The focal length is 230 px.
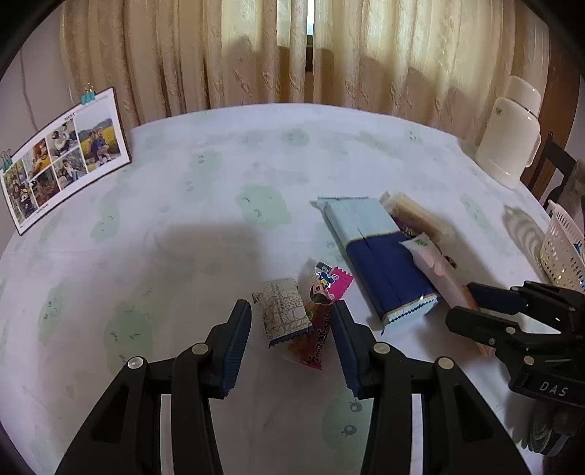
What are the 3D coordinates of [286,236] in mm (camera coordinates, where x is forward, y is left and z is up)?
(181, 4, 9)

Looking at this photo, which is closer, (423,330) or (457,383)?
(457,383)

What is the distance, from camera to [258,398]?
0.339 feet

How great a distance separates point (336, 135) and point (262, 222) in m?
0.224

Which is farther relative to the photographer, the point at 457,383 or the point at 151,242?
the point at 151,242

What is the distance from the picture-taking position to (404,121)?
1.161 ft

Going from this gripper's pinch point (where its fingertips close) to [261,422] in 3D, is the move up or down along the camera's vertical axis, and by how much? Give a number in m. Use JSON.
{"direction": "down", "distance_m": 0.060}

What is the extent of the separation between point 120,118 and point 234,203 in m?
0.276

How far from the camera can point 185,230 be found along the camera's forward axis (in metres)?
0.184

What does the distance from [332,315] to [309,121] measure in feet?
1.105

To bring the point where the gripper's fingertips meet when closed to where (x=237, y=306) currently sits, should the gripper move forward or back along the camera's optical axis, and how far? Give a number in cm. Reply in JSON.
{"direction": "back", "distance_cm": 2.5}

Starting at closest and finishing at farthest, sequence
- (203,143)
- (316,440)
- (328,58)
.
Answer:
(316,440), (203,143), (328,58)

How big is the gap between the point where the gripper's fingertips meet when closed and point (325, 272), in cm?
3.2

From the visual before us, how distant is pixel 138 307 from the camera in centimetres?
13.3

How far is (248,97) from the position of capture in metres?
0.699

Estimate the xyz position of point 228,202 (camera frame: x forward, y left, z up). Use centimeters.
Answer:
(20.8, 6.1, 4.4)

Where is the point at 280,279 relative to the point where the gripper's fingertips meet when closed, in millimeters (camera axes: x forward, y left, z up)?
(19, 7, 13)

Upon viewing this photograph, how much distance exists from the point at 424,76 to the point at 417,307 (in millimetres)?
993

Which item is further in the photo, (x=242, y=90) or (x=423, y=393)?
(x=242, y=90)

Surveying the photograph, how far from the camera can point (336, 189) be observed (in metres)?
0.226

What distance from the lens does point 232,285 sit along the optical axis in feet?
0.497

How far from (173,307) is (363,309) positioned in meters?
0.130

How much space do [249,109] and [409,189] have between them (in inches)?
11.08

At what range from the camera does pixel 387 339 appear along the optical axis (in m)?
0.126

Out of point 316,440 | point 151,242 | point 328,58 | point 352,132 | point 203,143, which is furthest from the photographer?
point 328,58

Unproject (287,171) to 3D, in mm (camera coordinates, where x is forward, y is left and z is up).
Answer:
(246, 4, 87)

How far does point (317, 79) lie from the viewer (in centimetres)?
64.3
